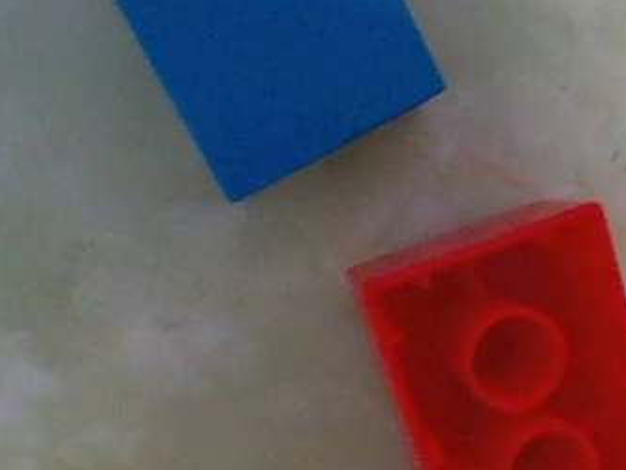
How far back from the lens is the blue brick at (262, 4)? 3.6 in
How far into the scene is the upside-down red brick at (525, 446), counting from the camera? 3.7 in
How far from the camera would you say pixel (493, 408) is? 3.6 in
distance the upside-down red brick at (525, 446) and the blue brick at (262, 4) 2.6 in
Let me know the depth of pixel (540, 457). 3.7 in
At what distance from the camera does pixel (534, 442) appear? 3.7 in
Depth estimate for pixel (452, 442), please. 3.6 in
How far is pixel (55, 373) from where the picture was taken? 4.3 in
